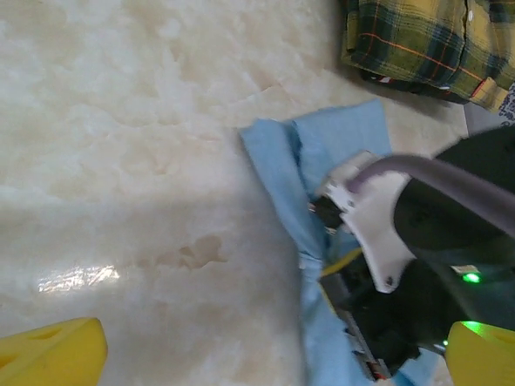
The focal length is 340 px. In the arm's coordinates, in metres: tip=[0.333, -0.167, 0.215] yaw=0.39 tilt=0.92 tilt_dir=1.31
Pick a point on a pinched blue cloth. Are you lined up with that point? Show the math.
Pinched blue cloth: at (293, 152)
Going straight down, the gripper lands at: (103, 306)
Offset right in the image ≈ 0.154 m
Offset up in the image ≈ 0.150 m
Image right, in the arm's axes = (cos(yaw), sin(yaw)) = (cos(0.39), sin(0.39)) = (0.925, 0.380)
Image up, in the arm's axes = (-sin(yaw), cos(yaw)) = (-0.380, 0.925)
Move = offset right × image right + offset up × image up = 0.154 × (0.925, 0.380) + 0.150 × (-0.380, 0.925) = (0.085, 0.197) m
Goal = tip + move = (0.333, -0.167) + (0.085, 0.197) = (0.418, 0.030) m
Length of the move = √(0.085² + 0.197²) = 0.215 m
Lined up (within 0.02 m)? 0.215 ≥ 0.02, so no
